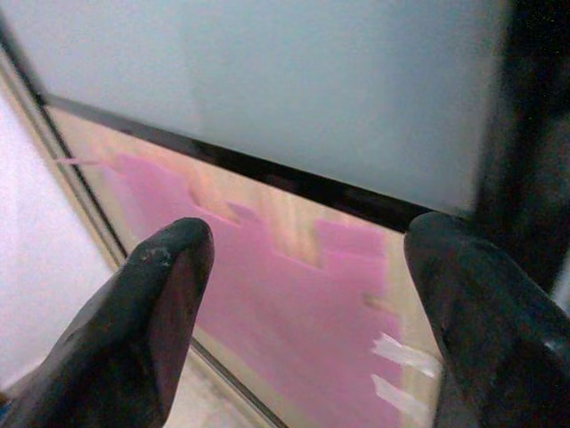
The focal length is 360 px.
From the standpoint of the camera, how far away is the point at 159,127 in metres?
0.352

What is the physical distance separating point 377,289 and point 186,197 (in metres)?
0.231

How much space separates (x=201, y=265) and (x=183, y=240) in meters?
0.012

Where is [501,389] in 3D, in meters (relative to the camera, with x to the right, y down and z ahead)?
(0.036, 0.029, 0.061)

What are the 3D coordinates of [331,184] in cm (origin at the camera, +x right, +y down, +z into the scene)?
(2.7, -1.9, 22.1)

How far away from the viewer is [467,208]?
0.523 feet

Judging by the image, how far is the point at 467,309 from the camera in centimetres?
6.9

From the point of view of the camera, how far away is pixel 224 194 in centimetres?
32.1

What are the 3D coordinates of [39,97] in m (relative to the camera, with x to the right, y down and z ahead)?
(-0.456, -0.218, 0.665)

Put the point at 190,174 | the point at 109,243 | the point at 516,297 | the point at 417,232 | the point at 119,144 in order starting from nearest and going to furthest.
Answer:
the point at 516,297, the point at 417,232, the point at 190,174, the point at 119,144, the point at 109,243

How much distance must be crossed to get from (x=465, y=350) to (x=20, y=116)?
0.911 meters

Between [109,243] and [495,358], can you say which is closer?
[495,358]

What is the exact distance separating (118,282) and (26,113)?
2.790 ft

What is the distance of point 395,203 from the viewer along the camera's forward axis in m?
0.192

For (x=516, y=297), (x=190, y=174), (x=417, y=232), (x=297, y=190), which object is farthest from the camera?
(x=190, y=174)

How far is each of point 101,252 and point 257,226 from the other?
78.5 centimetres

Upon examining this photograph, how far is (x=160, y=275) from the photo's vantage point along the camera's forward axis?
6.6cm

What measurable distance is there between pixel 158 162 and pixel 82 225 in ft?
2.078

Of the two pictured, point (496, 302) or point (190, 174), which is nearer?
point (496, 302)

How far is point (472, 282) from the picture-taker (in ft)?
0.223

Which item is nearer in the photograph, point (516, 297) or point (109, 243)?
point (516, 297)

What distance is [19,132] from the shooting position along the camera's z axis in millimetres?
771

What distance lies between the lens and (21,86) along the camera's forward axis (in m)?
0.679
